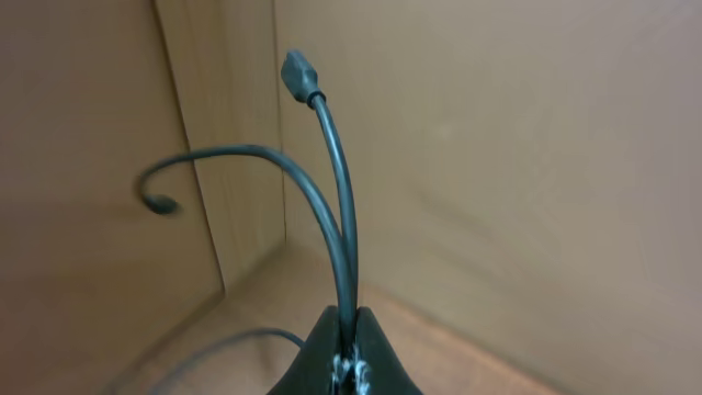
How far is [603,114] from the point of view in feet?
0.742

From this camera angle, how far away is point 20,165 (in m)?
0.214

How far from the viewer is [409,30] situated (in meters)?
0.259

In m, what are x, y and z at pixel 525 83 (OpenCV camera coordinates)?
(0.118, -0.078, 0.240)

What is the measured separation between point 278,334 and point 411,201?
0.222 m

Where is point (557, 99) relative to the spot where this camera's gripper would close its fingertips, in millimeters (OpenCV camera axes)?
(138, -100, 140)

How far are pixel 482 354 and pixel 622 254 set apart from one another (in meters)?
0.199

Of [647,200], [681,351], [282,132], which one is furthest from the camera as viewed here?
[282,132]

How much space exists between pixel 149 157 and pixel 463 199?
0.266 meters

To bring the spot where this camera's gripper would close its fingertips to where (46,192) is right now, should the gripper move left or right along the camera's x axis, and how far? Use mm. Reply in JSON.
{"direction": "left", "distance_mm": 200}

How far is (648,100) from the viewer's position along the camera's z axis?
21.0 cm

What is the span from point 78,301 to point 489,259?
0.350m

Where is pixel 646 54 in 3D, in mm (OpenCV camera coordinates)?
(168, -82, 200)

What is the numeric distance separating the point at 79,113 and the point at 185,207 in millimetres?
127

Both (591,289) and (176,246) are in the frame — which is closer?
(591,289)

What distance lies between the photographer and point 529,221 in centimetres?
29.2

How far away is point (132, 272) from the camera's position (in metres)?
0.310

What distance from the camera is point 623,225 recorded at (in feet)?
0.837

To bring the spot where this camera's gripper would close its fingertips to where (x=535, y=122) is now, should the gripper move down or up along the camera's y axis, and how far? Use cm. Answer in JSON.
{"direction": "up", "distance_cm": 8.8}

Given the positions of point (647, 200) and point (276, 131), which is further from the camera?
point (276, 131)

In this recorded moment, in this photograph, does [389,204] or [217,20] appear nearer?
[217,20]

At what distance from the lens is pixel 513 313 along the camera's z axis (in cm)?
35.0

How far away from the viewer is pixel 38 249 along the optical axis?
23.9 centimetres

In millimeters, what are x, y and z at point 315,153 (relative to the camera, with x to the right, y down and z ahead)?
(-39, -49, 387)

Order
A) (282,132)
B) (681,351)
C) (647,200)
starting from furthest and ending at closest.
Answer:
(282,132) > (681,351) > (647,200)

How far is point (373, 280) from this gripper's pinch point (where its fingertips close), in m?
0.354

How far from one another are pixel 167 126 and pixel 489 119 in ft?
0.836
